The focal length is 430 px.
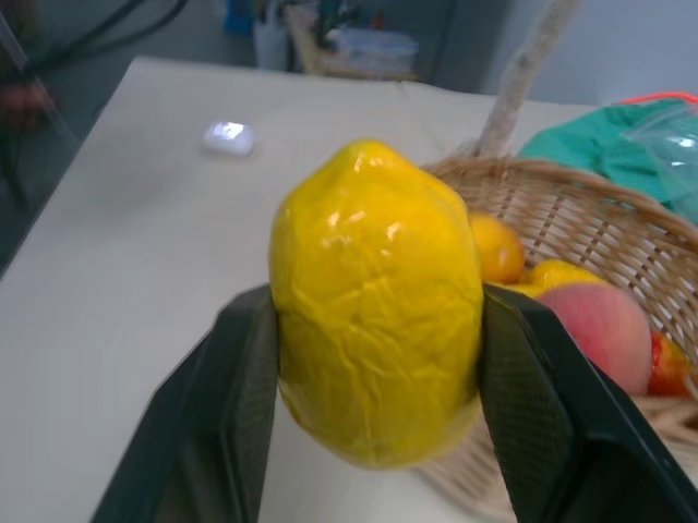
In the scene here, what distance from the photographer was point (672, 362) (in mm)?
230

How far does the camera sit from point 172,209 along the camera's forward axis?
0.38 meters

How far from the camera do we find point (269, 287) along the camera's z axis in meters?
0.09

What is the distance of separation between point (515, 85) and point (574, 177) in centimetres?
7.8

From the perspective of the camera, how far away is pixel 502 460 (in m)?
0.08

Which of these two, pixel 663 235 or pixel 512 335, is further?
pixel 663 235

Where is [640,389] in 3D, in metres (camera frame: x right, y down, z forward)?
(0.129, 0.056, 0.185)

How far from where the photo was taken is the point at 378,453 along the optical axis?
0.287ft

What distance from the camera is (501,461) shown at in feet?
0.26

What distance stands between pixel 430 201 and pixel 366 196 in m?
0.01

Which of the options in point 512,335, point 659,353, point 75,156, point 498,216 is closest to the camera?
point 512,335

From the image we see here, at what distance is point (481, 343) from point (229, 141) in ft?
1.38

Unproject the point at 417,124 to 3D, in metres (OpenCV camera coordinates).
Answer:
(0.100, -0.182, 0.579)

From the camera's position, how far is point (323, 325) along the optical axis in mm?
81

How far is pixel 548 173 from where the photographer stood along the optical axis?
0.28 metres

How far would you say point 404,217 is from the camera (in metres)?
0.08

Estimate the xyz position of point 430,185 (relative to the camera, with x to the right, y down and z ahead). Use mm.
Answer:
(18, -16, 91)

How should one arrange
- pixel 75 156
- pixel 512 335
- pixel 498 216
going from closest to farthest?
pixel 512 335 → pixel 498 216 → pixel 75 156

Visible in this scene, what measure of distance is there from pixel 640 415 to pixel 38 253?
36.2 cm

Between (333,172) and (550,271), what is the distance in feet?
0.73

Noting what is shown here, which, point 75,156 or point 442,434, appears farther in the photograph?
point 75,156

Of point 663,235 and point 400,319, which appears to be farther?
point 663,235
